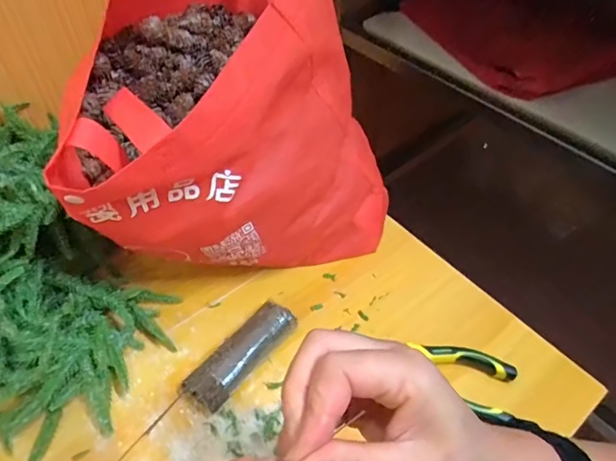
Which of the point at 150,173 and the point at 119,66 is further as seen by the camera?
the point at 119,66

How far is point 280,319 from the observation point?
42.8 cm

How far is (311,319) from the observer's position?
1.519 ft

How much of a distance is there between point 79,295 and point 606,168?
0.58 m

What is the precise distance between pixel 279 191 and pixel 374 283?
0.16m

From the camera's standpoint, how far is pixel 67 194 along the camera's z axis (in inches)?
11.38

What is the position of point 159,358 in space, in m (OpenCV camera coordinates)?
(-0.137, 0.118, 0.437)

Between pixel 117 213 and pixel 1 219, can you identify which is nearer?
pixel 117 213

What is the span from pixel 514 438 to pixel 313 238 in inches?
10.28

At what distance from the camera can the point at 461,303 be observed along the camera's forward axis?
0.50 meters

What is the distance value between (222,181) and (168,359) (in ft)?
0.61

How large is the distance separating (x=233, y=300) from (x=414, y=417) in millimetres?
297

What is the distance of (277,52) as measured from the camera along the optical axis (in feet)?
1.21

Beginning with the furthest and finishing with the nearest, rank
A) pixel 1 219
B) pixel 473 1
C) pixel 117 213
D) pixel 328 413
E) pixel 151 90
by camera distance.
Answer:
pixel 473 1
pixel 151 90
pixel 1 219
pixel 117 213
pixel 328 413

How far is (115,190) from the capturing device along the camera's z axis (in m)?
0.30

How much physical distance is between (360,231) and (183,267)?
193mm

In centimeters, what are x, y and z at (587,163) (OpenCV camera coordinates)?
(33.4, -8.0, 56.4)

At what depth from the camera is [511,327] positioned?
469 millimetres

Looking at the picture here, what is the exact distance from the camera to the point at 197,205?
0.36m

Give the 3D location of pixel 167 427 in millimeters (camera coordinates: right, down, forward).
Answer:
(-116, 164, 391)

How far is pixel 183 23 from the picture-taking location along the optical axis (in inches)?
20.41

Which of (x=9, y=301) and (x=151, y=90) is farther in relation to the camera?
(x=151, y=90)

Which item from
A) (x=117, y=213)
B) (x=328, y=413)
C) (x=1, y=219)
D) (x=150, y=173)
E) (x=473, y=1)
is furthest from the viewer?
(x=473, y=1)
